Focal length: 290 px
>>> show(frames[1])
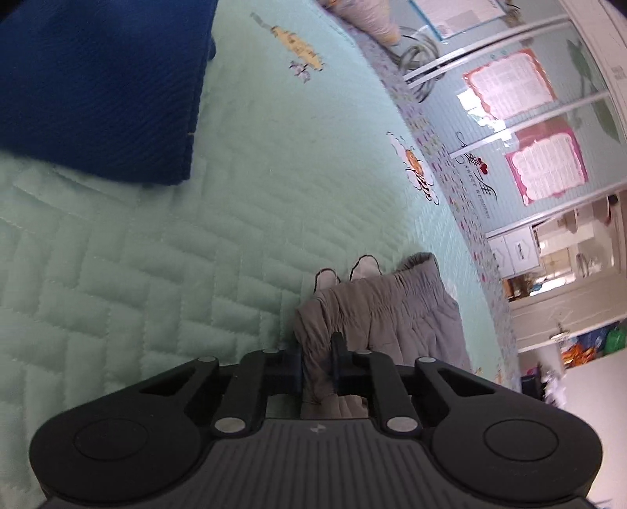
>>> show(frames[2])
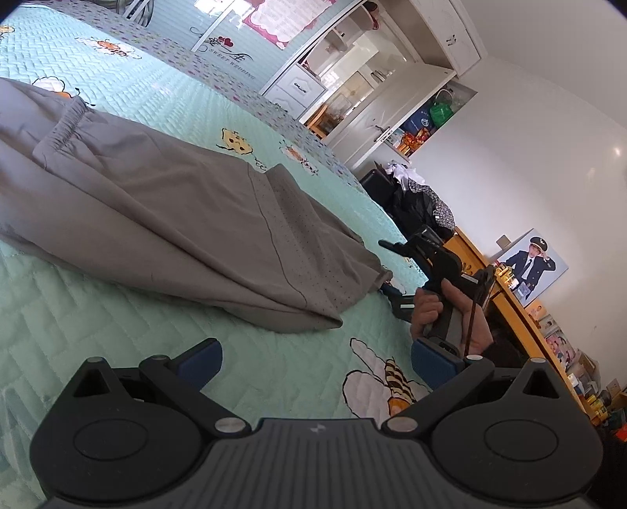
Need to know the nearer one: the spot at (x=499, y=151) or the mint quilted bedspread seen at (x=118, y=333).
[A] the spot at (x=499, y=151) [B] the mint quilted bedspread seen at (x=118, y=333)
[B] the mint quilted bedspread seen at (x=118, y=333)
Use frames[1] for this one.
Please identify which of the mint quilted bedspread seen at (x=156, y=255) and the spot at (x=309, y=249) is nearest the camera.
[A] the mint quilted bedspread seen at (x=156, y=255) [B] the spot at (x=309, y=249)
[A] the mint quilted bedspread seen at (x=156, y=255)
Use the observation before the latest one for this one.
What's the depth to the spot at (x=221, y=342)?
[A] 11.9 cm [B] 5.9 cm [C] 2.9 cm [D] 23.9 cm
[A] 11.9 cm
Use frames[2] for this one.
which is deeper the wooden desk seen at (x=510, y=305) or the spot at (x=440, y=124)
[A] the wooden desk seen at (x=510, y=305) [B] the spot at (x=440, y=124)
[B] the spot at (x=440, y=124)
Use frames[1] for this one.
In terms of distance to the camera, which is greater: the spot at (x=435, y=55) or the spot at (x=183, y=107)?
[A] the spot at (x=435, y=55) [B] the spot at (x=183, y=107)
[A] the spot at (x=435, y=55)
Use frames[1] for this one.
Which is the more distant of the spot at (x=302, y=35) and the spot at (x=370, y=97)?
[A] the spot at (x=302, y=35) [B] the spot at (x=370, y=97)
[B] the spot at (x=370, y=97)
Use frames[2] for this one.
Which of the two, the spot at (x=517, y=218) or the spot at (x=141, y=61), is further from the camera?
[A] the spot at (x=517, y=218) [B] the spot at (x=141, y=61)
[A] the spot at (x=517, y=218)
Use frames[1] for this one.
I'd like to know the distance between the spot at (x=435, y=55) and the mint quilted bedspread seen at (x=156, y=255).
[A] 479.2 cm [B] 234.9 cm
[B] 234.9 cm
